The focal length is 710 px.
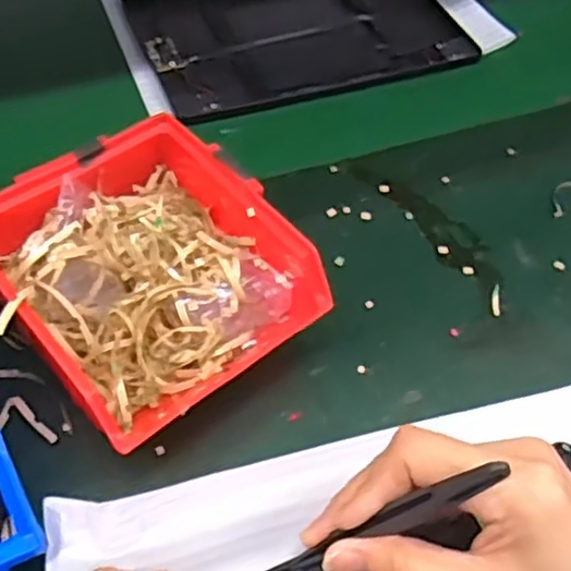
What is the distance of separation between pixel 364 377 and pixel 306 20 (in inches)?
12.77

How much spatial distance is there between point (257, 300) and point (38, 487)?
0.425ft

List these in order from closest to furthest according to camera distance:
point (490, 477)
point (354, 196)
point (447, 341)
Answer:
point (490, 477)
point (447, 341)
point (354, 196)

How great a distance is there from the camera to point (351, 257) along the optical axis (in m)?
0.404

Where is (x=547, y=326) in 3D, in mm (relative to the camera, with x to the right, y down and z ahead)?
(142, 22, 384)

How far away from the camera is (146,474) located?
32.0cm

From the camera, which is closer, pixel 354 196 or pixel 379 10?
pixel 354 196

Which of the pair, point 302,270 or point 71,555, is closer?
point 71,555

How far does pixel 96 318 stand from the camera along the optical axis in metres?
0.333

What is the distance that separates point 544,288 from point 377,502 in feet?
0.659

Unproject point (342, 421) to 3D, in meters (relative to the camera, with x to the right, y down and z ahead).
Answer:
(0.028, 0.065, 0.339)

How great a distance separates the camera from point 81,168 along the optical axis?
1.130 ft

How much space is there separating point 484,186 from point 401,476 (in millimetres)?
244

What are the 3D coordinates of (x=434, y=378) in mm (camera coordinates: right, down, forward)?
(76, 48, 360)

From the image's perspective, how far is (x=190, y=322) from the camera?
33.8 cm

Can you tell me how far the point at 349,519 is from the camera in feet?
0.856

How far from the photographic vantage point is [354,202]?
42.5 centimetres

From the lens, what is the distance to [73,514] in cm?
28.0

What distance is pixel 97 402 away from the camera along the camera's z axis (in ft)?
0.904

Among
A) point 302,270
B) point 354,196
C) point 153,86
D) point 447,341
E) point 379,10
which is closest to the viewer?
point 302,270

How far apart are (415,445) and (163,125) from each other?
208 mm

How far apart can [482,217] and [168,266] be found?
0.646ft

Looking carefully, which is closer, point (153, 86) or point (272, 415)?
point (272, 415)
